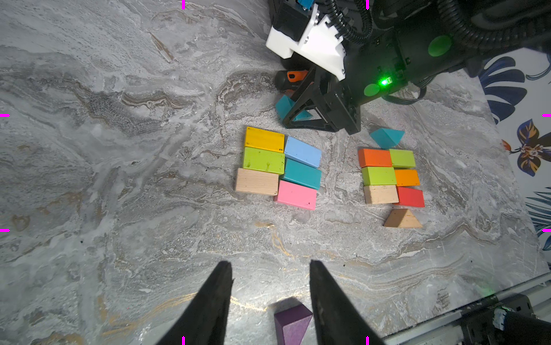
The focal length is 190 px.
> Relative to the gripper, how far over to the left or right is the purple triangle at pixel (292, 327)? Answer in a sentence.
The arm's lateral step to align the jaws with the purple triangle at pixel (292, 327) is 2.5 centimeters to the right.
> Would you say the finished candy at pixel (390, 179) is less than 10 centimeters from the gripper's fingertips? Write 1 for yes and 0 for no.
0
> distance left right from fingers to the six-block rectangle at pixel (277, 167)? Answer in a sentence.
For the fingers to line up with the six-block rectangle at pixel (277, 167), the hand should shift 0.9 centimeters to the right.
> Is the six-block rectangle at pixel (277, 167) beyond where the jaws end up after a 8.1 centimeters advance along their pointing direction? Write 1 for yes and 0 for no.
1
